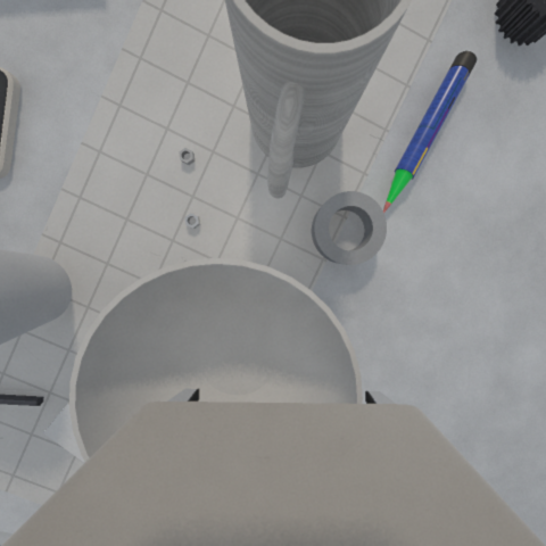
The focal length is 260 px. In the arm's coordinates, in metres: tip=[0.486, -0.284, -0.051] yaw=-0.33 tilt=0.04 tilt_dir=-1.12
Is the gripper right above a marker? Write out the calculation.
Marker: pixel (431, 123)
Spot straight below the gripper: (282, 365)
Offset right in the picture: about 0.104 m
Offset up in the picture: about 0.184 m
Picture right, in the arm's axes = (cos(yaw), sin(yaw)) = (cos(-0.33), sin(-0.33)) = (0.946, -0.324)
Picture up, in the arm's axes = (-sin(yaw), cos(yaw)) = (0.324, 0.946)
Move = offset right * picture right + offset up * picture up = 0.104 * (0.946, -0.324) + 0.184 * (0.324, 0.946) = (0.158, 0.140) m
Target = tip + move = (0.486, -0.284) + (0.158, 0.140) = (0.644, -0.144) m
Length of the move = sqrt(0.158^2 + 0.140^2) = 0.211 m
Lined up (within 0.02 m)? 0.211 >= 0.02, so no
